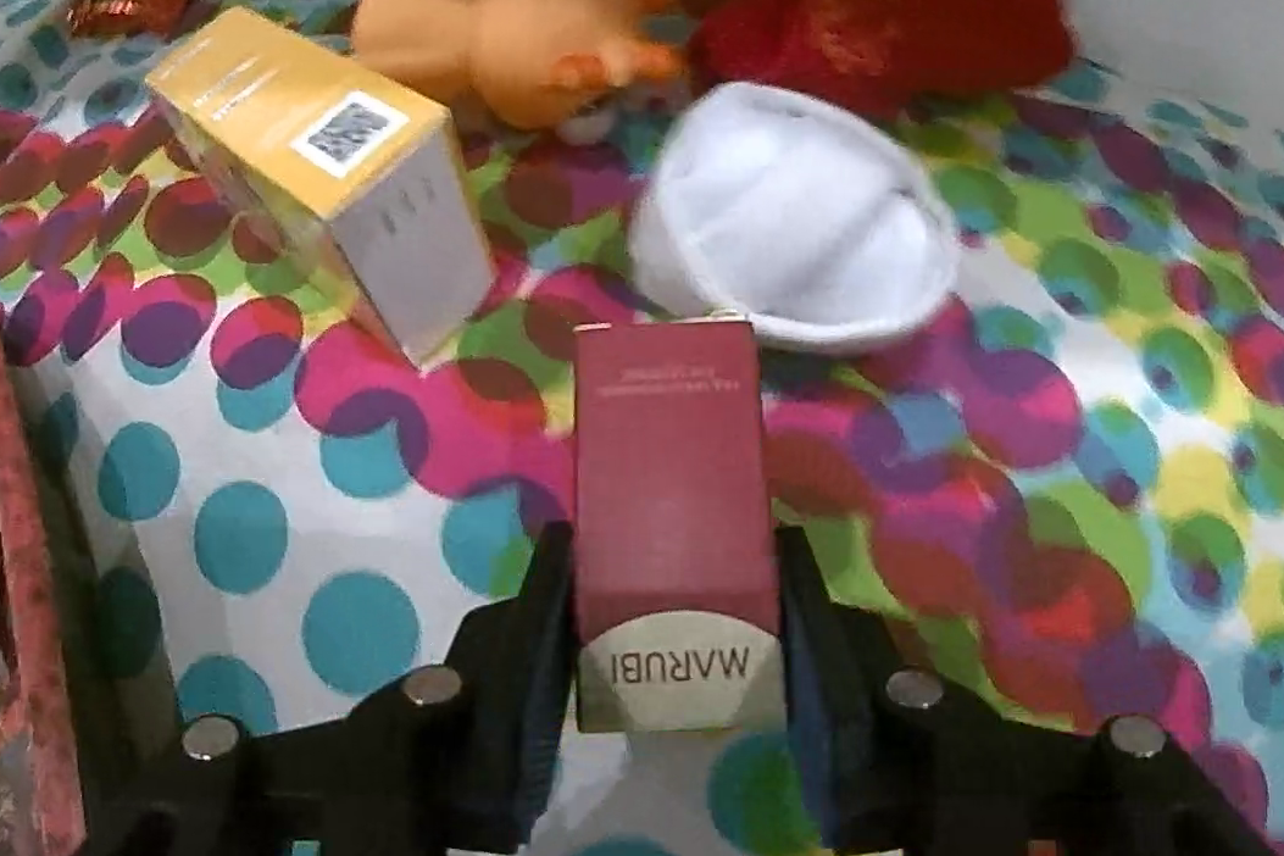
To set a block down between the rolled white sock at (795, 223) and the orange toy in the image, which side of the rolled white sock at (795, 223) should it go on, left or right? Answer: Left
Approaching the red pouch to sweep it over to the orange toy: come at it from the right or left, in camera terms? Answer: Right
